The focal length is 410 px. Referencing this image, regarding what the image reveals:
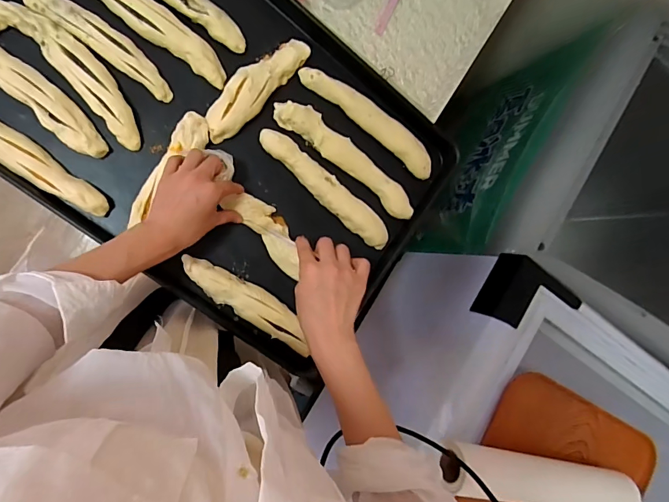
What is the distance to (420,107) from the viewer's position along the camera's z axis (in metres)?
0.616

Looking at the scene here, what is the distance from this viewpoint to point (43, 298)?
309mm

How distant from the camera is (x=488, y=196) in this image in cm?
84.2

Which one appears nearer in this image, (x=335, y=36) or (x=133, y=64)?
(x=133, y=64)

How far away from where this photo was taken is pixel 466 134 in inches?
46.31

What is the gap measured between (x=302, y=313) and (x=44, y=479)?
0.952 feet

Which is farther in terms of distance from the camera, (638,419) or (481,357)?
(638,419)

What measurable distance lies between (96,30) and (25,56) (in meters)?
0.090

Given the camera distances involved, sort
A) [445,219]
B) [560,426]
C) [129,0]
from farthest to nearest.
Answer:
[445,219] → [560,426] → [129,0]

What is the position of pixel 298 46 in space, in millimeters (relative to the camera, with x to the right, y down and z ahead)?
(-49, -270, 535)

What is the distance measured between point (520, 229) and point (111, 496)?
29.20 inches

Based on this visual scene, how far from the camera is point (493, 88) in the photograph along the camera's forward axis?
3.596ft

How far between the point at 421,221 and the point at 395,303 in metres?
0.288

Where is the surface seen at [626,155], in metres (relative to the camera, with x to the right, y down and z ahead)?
(0.732, -0.241, 1.097)

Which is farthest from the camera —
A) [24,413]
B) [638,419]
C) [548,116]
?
[548,116]

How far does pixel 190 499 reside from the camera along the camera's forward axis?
0.198 meters

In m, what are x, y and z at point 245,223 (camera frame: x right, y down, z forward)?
(-0.120, -0.037, 0.533)

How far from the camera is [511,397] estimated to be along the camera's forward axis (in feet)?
1.943

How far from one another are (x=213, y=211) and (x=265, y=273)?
0.128 meters

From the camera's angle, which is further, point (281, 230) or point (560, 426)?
point (560, 426)

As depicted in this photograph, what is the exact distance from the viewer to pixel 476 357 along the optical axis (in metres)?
0.580

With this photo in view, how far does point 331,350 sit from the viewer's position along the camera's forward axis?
16.38 inches

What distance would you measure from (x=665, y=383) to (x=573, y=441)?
0.203 m
